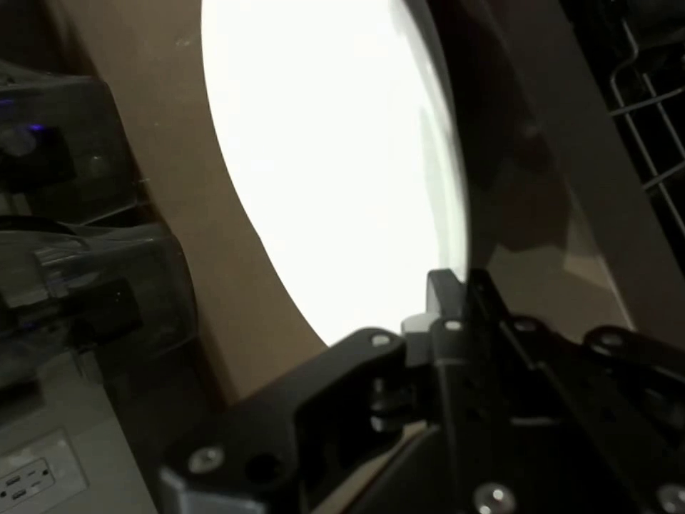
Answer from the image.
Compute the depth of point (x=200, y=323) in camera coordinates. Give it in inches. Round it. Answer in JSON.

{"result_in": 24}

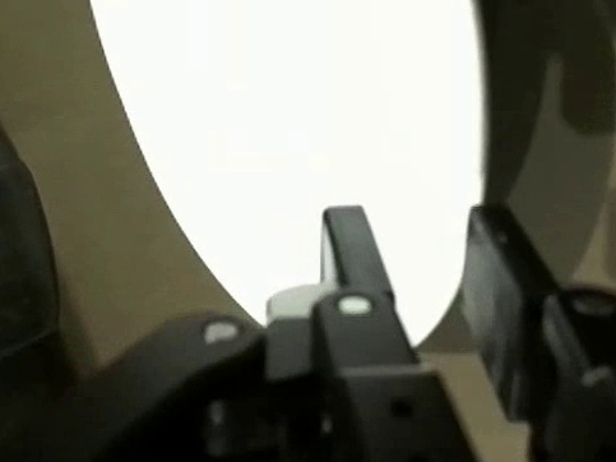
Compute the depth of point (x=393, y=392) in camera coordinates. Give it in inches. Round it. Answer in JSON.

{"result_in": 4}

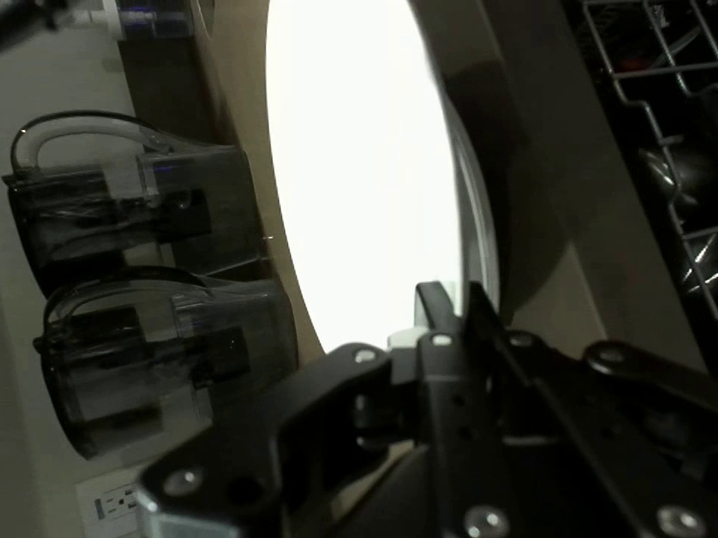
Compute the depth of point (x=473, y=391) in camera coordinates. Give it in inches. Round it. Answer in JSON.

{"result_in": 4}

